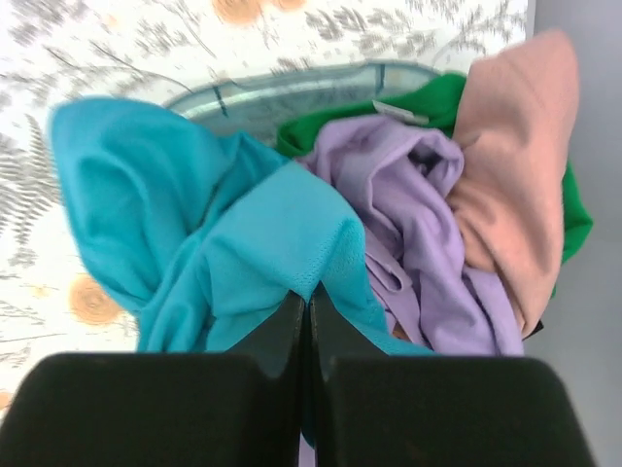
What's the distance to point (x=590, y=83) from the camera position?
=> 30.6 centimetres
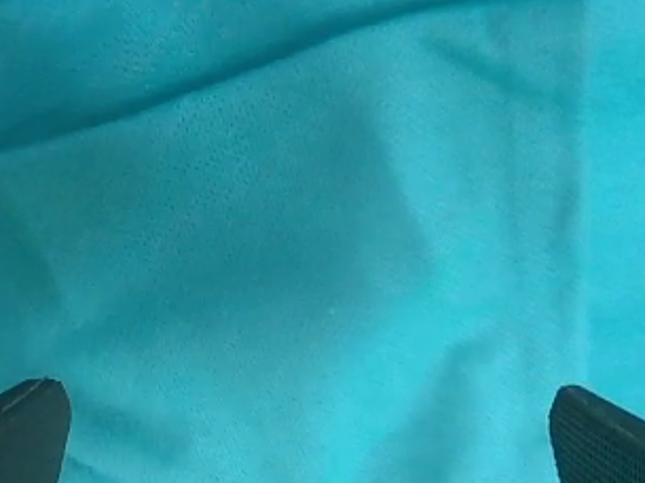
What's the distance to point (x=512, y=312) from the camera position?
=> 19.4 centimetres
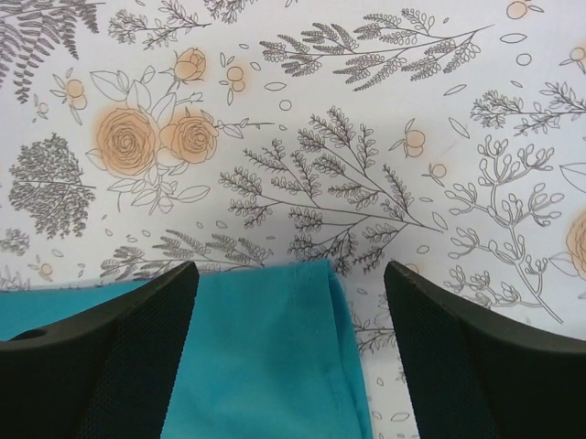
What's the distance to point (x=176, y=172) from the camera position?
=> 20.4 centimetres
